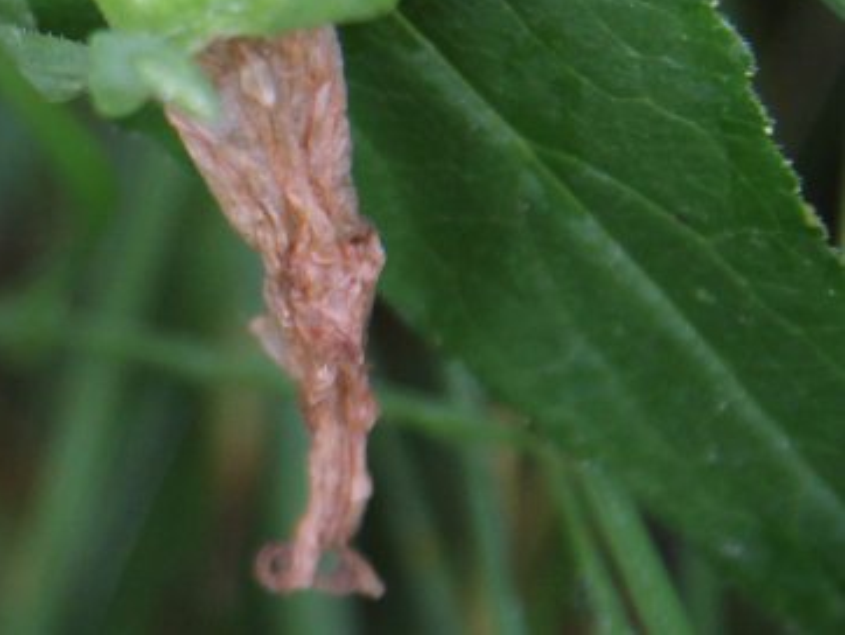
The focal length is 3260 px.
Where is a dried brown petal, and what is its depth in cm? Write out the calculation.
Location: (304, 276)
Endpoints: (271, 38), (346, 589)
Apparent size = √((346 − 271)² + (589 − 38)²) = 556 px
Actual size ≈ 1.8 cm
Depth = focal length × actual size ÷ apparent size = 3260 × 1.8 ÷ 556 = 10.6 cm
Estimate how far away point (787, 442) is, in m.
0.121
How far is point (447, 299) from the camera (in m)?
0.124
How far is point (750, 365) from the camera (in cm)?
12.0
